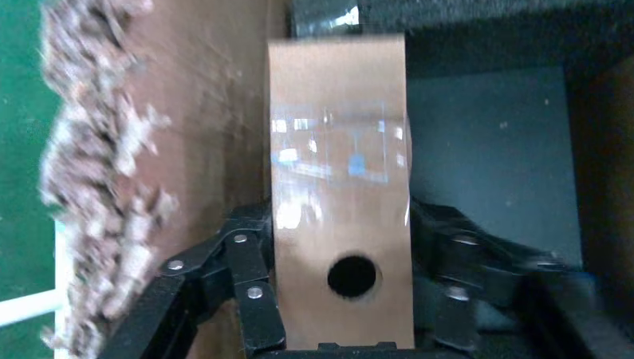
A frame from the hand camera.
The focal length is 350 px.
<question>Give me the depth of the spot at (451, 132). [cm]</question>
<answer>27.4 cm</answer>
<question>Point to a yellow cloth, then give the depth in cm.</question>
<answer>There isn't a yellow cloth in this view.</answer>
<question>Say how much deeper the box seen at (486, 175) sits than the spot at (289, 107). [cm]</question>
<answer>12.6 cm</answer>
